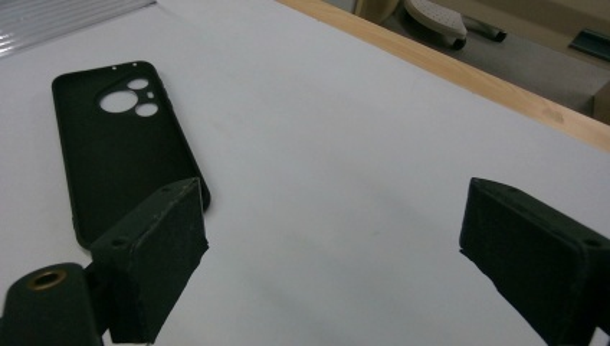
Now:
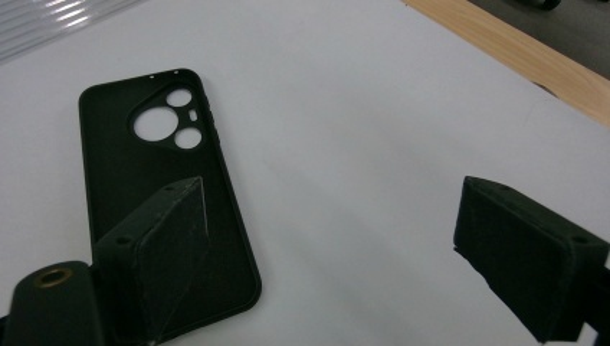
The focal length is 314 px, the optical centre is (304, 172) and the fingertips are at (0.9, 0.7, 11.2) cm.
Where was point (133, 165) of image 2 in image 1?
[100, 128]
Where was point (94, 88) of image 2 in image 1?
[64, 76]
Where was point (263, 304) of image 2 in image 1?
[214, 210]
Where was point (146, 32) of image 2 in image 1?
[108, 41]
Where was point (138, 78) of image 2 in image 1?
[102, 69]
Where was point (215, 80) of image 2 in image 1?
[167, 71]
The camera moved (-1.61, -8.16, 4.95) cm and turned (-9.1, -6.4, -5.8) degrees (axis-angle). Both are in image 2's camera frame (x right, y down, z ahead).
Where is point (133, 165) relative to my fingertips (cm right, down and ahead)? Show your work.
Match in image 1: (100, 128)
Lens distortion: small
With the camera's turn undone = (100, 128) rotated by (9.1, 6.4, 5.8) degrees = (148, 62)
Disparity in y = 62 − 165 = -103 px
Pixels from centre = 62 − 172 = -110 px
Depth = (focal length × move down − pixels from centre × move ahead) / disparity = (314 × (-8.16) − (-110) × 4.95) / (-103) = (-2562.24 − (-544.5)) / (-103) = -2017.74 / (-103) = 19.6 cm
Right of the camera = (x − centre x) × depth / focal length = (133 − 304) × 19.6 / 314 = -10.7 cm
Down from the camera = (y − centre y) × depth / focal length = (165 − 172) × 19.6 / 314 = -0.4 cm
Offset = (right, down, depth) − fingertips = (-10.7, -0.4, 19.6) − (0.9, 0.7, 11.2) = (-11.6, -1.1, 8.4) cm
Would the fingertips close on that exact spot? no
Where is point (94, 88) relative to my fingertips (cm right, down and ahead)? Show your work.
Match in image 1: (64, 76)
Lens distortion: small
With the camera's turn undone = (64, 76) rotated by (9.1, 6.4, 5.8) degrees = (115, 5)
Disparity in y = 5 − 88 = -83 px
Pixels from centre = 5 − 172 = -167 px
Depth = (focal length × move down − pixels from centre × move ahead) / disparity = (314 × (-8.16) − (-167) × 4.95) / (-83) = (-2562.24 − (-826.65)) / (-83) = -1735.59 / (-83) = 20.9 cm
Right of the camera ≈ -14.2 cm
Down from the camera ≈ -5.6 cm
Offset = (right, down, depth) − fingertips = (-14.2, -5.6, 20.9) − (0.9, 0.7, 11.2) = (-15.1, -6.3, 9.7) cm
Would the fingertips close on that exact spot? no
